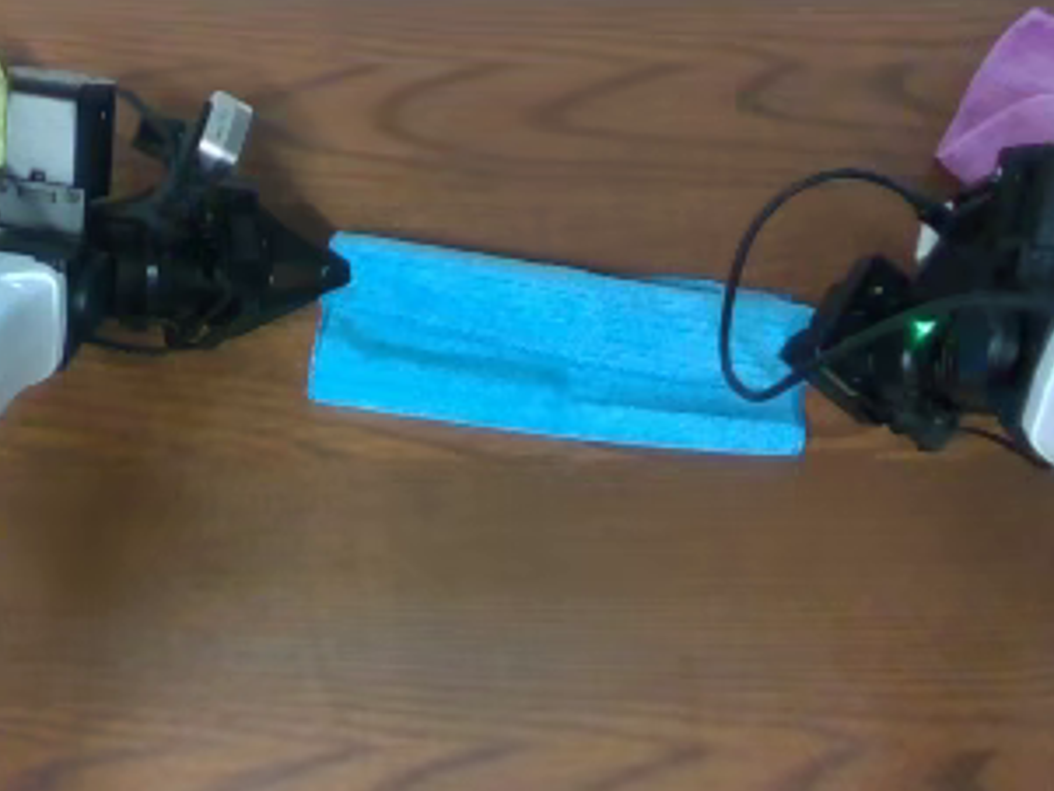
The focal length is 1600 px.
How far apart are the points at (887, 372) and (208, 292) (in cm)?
36.7
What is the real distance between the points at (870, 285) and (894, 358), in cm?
4.4
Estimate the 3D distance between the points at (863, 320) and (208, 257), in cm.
35.4
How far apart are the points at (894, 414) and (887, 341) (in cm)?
4.7
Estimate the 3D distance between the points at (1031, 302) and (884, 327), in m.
0.148
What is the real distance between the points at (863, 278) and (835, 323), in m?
0.029
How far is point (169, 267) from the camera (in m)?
0.875
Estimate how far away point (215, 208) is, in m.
0.875
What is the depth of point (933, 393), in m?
0.810
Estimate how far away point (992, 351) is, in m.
0.696
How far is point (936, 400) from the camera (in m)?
0.812
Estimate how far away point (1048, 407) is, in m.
0.664
